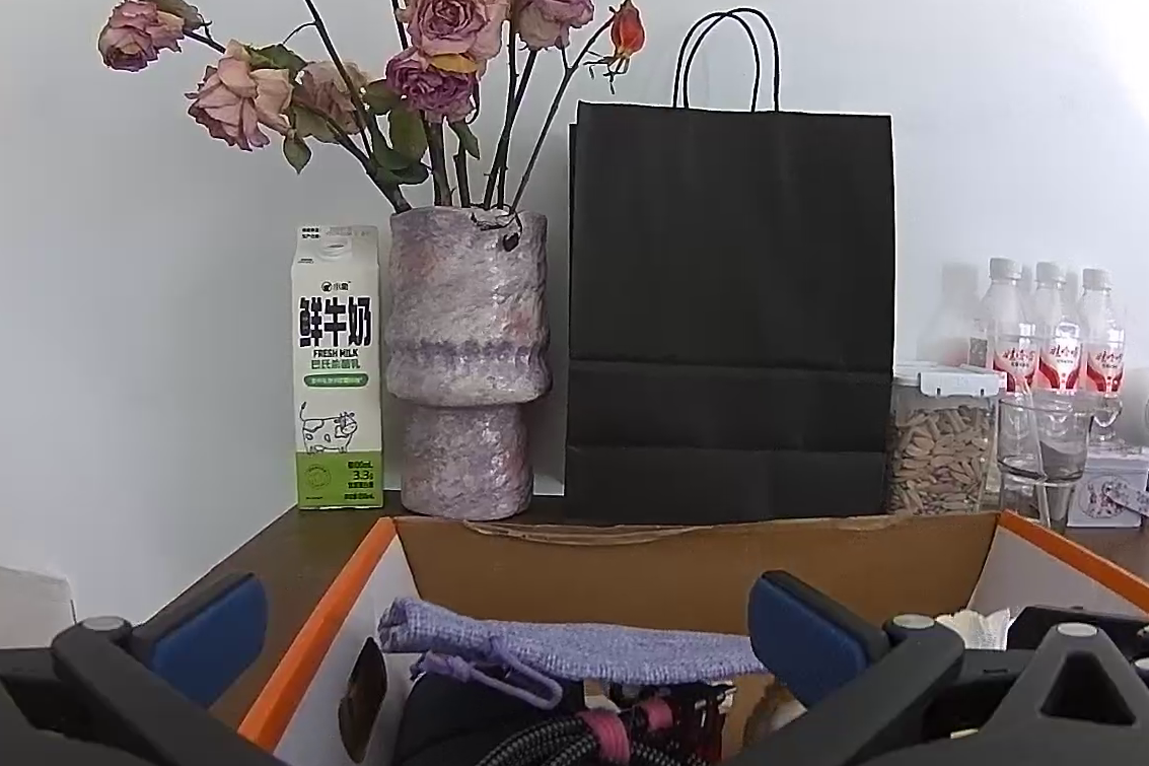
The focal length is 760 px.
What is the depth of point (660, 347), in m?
0.553
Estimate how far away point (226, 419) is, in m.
0.710
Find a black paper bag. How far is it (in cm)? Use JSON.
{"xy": [731, 240], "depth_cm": 54.2}
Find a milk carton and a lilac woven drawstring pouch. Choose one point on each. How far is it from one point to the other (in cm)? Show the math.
Milk carton: at (338, 259), depth ≈ 59.0 cm
Lilac woven drawstring pouch: at (512, 657), depth ≈ 19.5 cm
Offset across the image ≈ 22.4 cm
Depth offset = 59.0 − 19.5 = 39.5 cm
Straight-line distance = √(offset across the image² + depth offset²) = √(22.4² + 39.5²) = 45.4 cm
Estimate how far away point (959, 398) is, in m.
0.529
